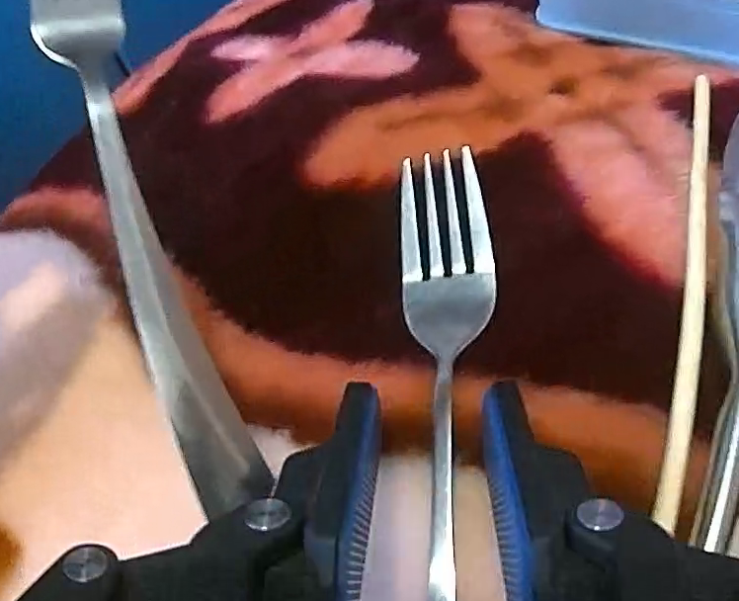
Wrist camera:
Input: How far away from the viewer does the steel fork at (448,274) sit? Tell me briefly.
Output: Around 0.146 meters.
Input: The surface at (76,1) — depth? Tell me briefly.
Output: Its depth is about 0.132 meters.
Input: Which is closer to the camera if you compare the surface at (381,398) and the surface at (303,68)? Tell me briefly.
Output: The surface at (381,398), I think.
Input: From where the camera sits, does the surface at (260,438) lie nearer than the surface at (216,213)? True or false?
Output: true
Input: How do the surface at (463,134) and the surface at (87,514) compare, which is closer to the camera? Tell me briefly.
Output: Going with the surface at (87,514).
